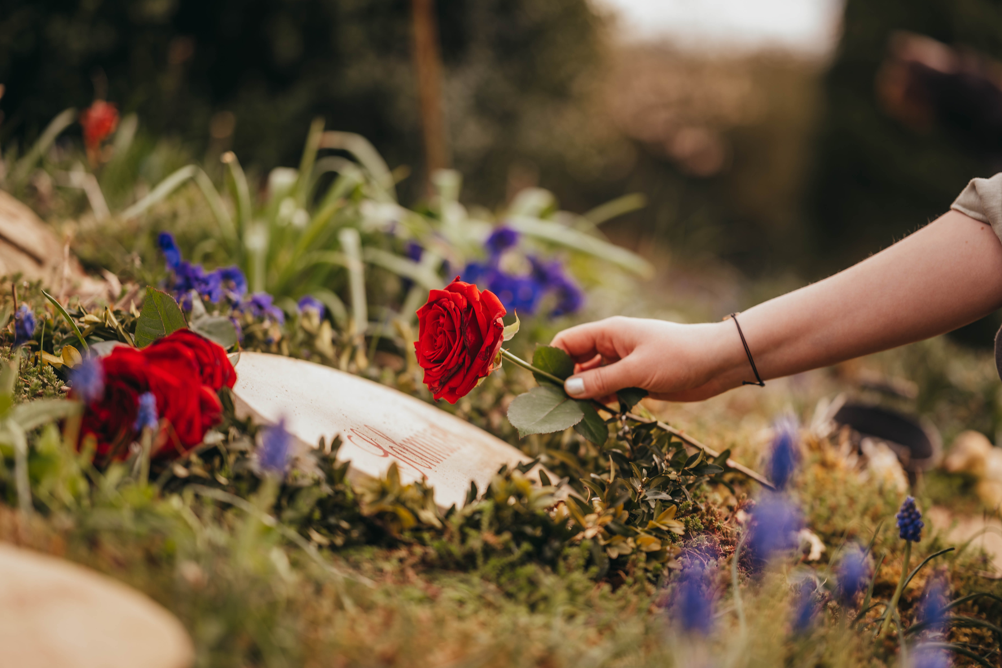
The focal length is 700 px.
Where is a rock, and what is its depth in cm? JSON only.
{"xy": [370, 425], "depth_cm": 55.3}
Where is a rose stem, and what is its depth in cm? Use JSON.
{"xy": [647, 421], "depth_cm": 57.7}
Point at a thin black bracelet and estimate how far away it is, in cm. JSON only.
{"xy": [748, 353], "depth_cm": 54.3}
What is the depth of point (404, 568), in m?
0.438
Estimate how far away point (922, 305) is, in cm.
52.1
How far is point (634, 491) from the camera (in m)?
0.502
